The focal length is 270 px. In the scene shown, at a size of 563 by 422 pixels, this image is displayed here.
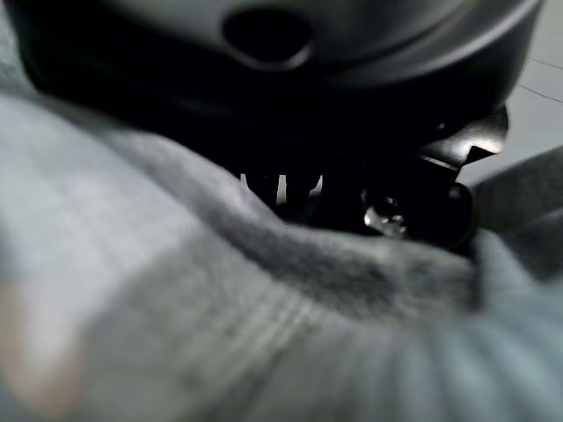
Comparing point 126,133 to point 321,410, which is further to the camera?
point 126,133

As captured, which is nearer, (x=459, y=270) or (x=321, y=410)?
(x=321, y=410)

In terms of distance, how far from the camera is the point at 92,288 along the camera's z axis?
0.062m

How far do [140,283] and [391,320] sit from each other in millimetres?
81

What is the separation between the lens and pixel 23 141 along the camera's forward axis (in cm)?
6.3

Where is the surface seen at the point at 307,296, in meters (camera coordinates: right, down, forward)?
(0.004, 0.020, 0.071)

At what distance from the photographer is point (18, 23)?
0.157 feet

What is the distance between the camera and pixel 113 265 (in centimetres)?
9.0

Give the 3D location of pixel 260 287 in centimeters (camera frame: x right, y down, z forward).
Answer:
(-0.9, 1.8, 7.2)

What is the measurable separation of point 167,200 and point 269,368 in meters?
0.055

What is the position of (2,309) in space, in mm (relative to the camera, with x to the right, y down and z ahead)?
(-70, 21, 62)

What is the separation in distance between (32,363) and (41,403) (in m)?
0.011

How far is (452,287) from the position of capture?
2.84 inches

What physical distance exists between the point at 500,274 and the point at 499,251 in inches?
0.77

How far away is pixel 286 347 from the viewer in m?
0.061

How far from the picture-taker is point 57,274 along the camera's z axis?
7.4 cm

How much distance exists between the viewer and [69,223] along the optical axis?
0.067 m

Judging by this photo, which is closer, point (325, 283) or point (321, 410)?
point (321, 410)

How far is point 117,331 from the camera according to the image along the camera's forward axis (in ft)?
0.264

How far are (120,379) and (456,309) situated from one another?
93 millimetres
